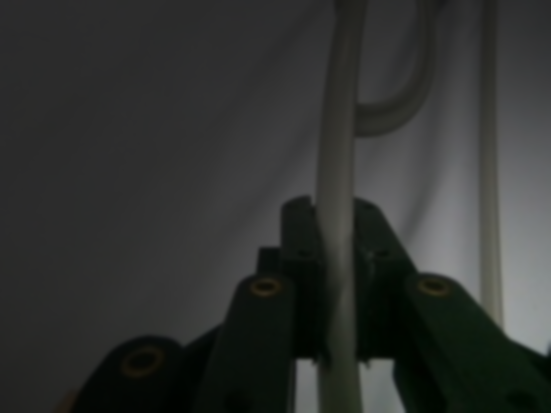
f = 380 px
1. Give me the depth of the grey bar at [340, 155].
Around 0.091m
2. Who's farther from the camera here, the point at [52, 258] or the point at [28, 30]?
The point at [28, 30]
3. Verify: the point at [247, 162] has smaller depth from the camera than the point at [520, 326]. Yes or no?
No
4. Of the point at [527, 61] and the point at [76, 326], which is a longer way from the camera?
The point at [527, 61]
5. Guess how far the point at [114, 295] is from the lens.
Around 0.192m
